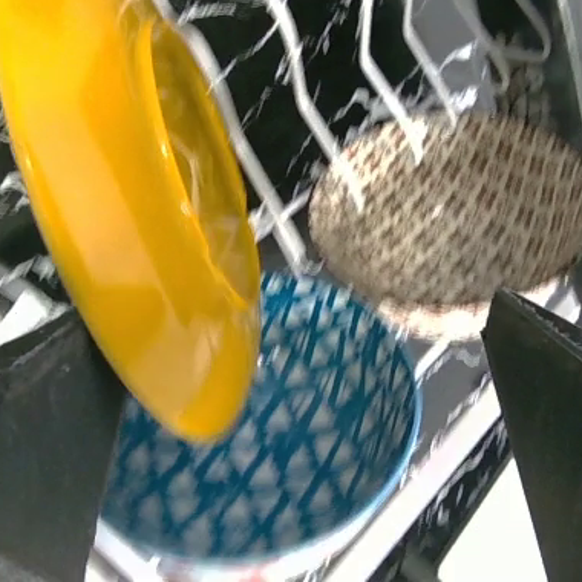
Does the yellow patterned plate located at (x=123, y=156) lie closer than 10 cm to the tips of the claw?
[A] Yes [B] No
A
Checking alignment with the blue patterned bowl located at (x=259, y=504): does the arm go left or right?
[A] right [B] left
B
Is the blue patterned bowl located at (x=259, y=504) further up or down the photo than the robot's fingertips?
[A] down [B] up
A
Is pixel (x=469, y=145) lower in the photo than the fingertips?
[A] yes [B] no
B
